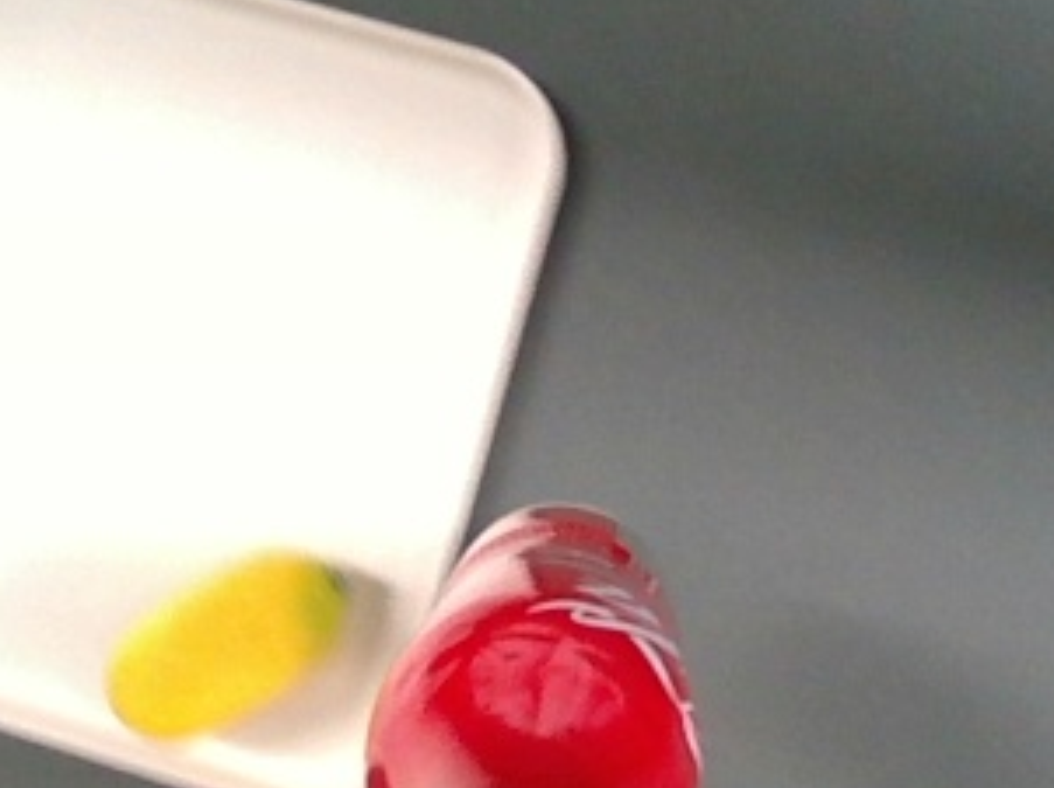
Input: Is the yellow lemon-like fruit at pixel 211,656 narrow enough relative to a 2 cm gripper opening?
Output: no
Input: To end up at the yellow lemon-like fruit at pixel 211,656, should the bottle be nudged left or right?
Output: left
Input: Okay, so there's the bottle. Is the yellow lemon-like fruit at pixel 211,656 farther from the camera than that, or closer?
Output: farther
